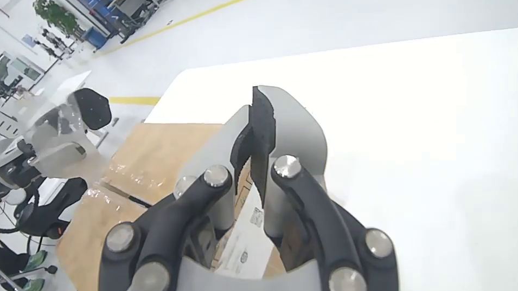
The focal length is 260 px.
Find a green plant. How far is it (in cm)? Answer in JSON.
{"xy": [56, 16], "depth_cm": 519.2}
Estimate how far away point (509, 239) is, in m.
0.224
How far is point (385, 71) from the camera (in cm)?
42.4
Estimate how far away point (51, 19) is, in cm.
521.4
